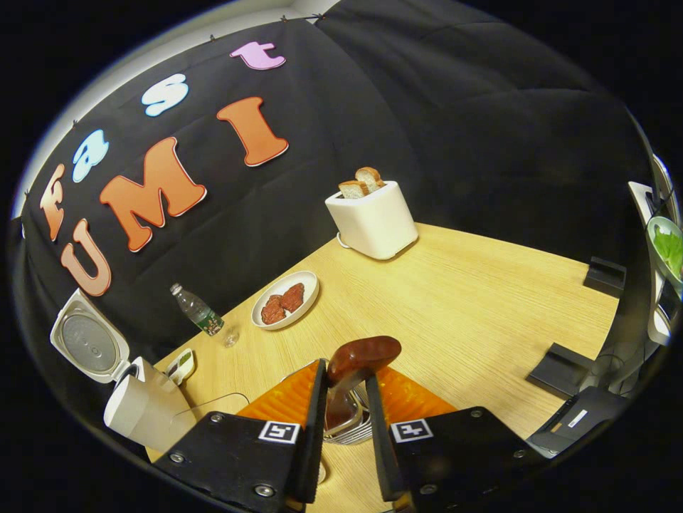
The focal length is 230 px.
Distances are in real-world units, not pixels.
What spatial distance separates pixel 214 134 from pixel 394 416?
83.6cm

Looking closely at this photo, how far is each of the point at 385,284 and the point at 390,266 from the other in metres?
0.057

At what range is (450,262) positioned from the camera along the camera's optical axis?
1.255ft

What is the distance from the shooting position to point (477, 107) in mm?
464

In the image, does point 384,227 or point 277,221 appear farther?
point 277,221

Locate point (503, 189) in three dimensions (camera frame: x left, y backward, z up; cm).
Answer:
(-52.5, -58.4, 24.9)

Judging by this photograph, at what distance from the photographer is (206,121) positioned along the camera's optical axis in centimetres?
52.9

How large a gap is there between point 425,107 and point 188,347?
1.244 m

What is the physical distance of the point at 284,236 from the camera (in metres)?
0.767

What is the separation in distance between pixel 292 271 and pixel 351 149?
1.685 ft

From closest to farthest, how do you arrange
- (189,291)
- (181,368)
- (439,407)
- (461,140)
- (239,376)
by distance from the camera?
(439,407)
(239,376)
(181,368)
(461,140)
(189,291)

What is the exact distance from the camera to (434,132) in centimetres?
65.2

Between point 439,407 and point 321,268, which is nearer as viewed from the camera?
point 439,407

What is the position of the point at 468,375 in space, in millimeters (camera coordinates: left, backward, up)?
(-143, -197, -150)

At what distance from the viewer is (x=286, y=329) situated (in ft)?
1.497

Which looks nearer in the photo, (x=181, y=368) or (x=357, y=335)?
(x=357, y=335)

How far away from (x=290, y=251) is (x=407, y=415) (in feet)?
2.472

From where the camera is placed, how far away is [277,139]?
650 millimetres

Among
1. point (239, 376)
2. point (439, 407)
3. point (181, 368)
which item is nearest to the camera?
point (439, 407)

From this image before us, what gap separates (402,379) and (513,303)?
0.241 meters

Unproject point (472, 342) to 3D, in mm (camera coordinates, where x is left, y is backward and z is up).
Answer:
(-162, -232, -119)

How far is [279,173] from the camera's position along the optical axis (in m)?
0.693

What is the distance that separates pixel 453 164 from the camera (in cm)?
68.2
